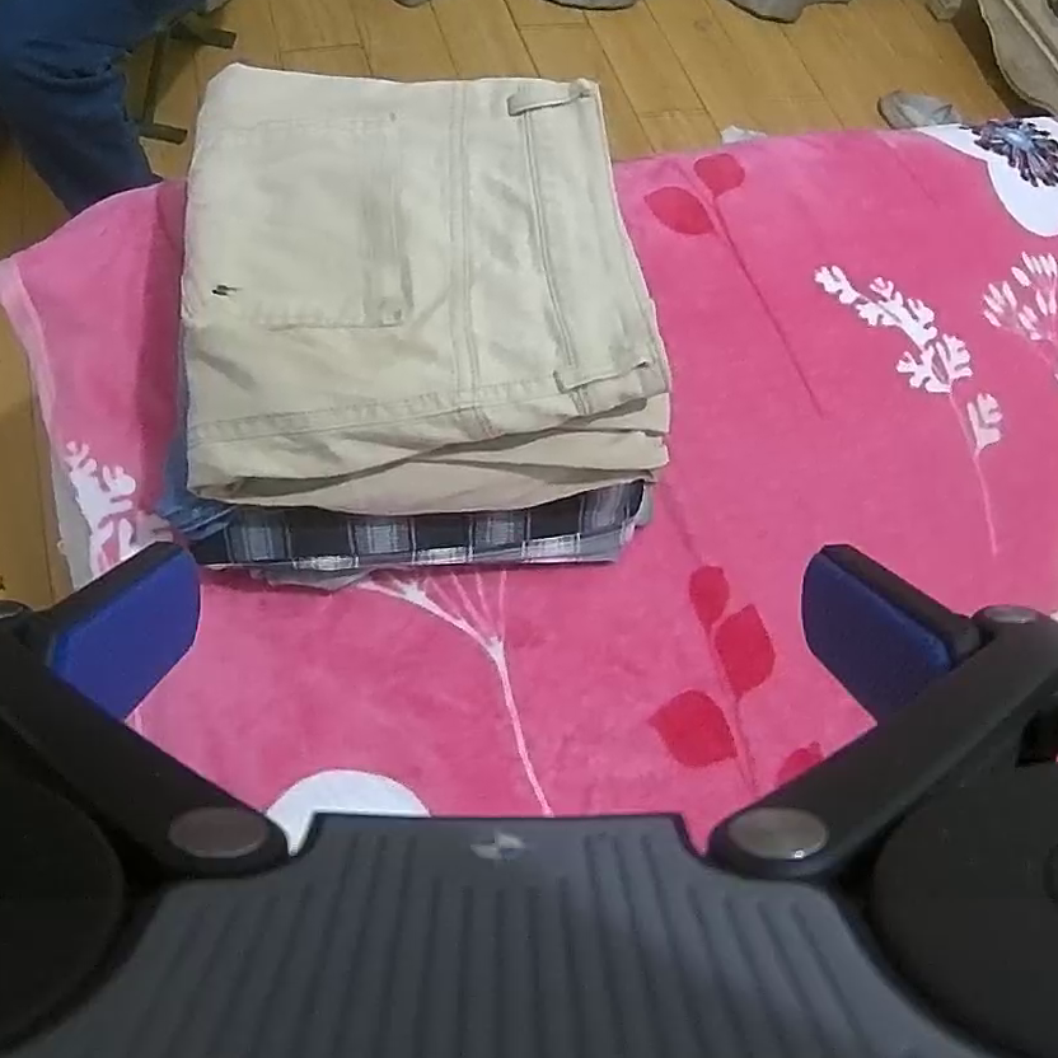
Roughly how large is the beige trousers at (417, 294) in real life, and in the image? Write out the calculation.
Physical size: about 23.6 cm
Opposite edges: (180, 285), (654, 304)
Size in pixels = sqrt((654 - 180)^2 + (304 - 285)^2) = 474 px
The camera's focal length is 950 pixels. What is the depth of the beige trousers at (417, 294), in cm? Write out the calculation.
Depth = focal length * physical size / size in pixels = 950 * 23.6 / 474 = 47.3 cm
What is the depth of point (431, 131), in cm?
50.5
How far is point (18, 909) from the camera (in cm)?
4.8
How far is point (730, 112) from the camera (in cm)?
134.1
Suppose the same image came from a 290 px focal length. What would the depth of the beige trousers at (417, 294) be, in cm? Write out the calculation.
Depth = focal length * physical size / size in pixels = 290 * 23.6 / 474 = 14.4 cm
